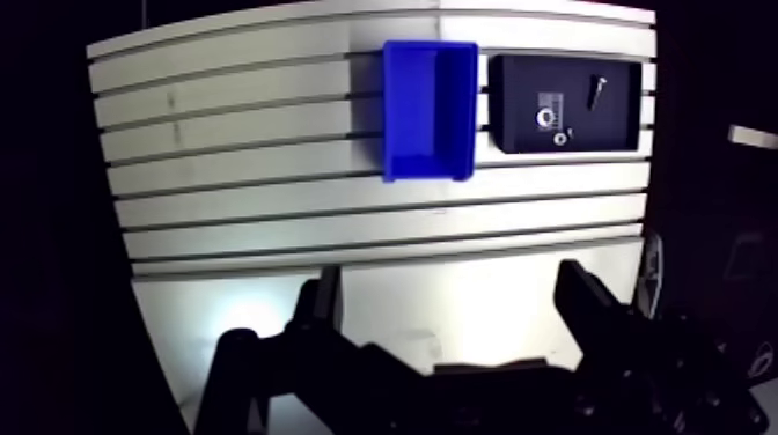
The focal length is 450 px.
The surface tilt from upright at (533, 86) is 89 deg.
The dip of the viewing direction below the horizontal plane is 71 deg.
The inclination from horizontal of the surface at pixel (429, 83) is 3 deg.
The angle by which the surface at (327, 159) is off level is 0 deg.
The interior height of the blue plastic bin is 7.1 centimeters.
